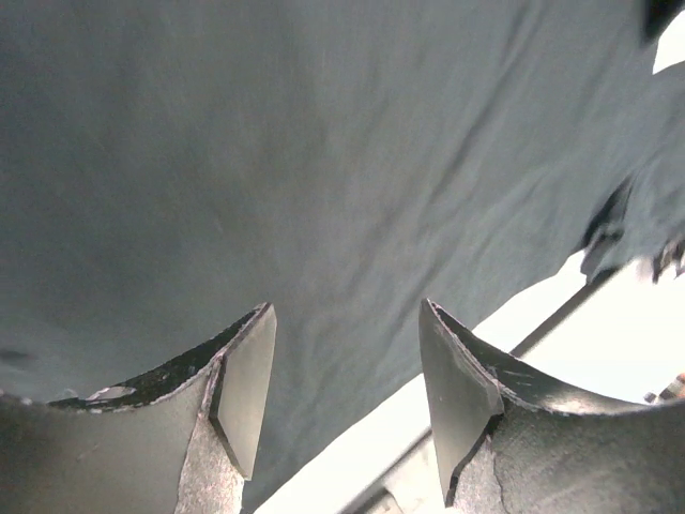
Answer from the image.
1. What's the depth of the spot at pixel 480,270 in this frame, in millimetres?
304 millimetres.
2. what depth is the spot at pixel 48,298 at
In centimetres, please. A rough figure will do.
15 centimetres.
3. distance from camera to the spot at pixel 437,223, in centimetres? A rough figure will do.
25 centimetres.
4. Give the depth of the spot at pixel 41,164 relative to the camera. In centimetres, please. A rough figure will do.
13 centimetres.
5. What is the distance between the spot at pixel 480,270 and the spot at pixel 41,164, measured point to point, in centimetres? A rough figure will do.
26 centimetres.
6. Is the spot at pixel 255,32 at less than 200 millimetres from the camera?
Yes.
